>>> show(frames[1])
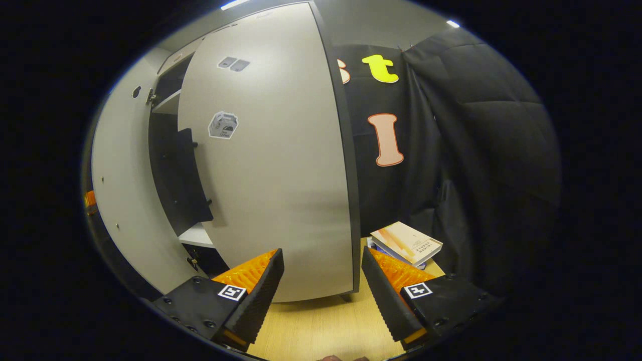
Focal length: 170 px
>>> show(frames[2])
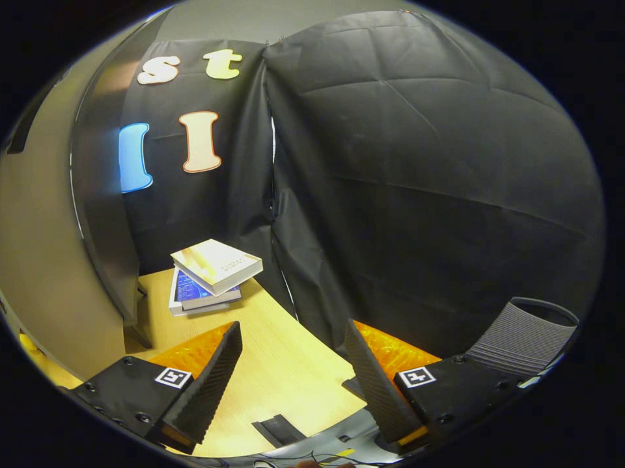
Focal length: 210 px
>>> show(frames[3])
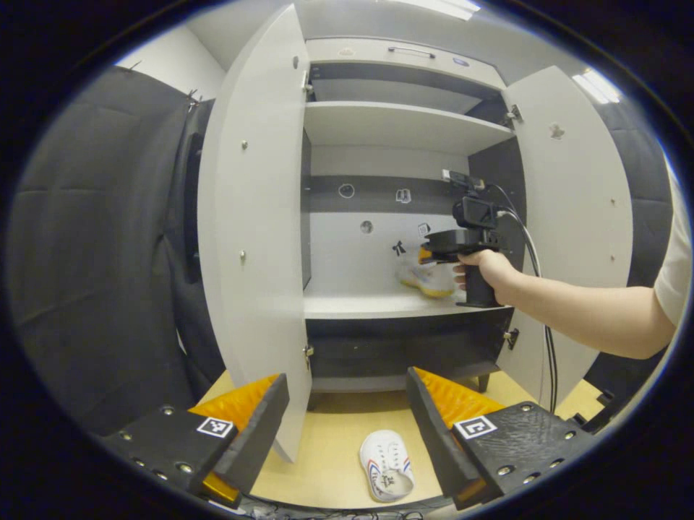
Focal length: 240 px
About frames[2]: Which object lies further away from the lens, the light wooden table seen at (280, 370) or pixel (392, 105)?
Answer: Pixel (392, 105) is the farther one.
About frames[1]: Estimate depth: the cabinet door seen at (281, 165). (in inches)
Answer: Looks like 8.2 in.
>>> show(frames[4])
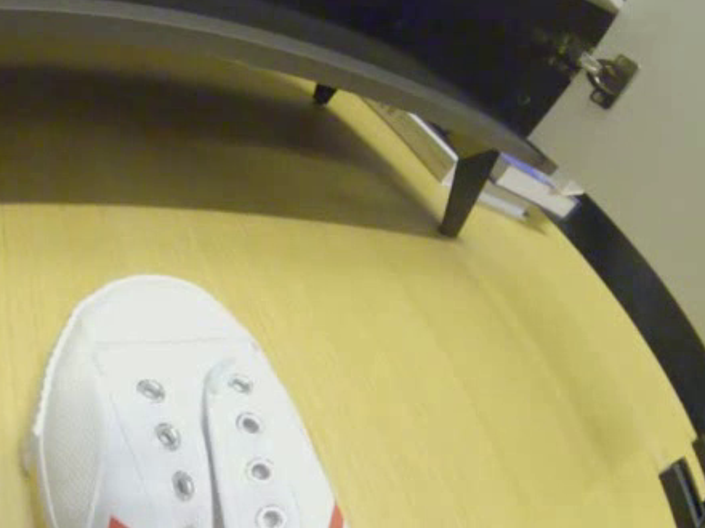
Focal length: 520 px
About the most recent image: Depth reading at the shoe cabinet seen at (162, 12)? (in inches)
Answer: Approximately 8.5 in.
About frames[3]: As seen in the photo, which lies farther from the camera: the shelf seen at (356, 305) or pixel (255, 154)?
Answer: I'd go with the shelf seen at (356, 305).
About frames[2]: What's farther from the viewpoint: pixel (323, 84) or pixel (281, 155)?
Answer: My answer is pixel (281, 155).
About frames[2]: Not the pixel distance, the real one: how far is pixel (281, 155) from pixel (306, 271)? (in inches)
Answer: roughly 21.7 in
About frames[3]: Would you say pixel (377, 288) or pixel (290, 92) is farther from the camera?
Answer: Pixel (377, 288) is the more distant one.
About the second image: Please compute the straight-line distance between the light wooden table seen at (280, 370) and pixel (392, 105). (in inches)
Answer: My estimate is 28.9 in.
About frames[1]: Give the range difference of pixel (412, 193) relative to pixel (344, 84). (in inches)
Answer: By about 4.8 in.
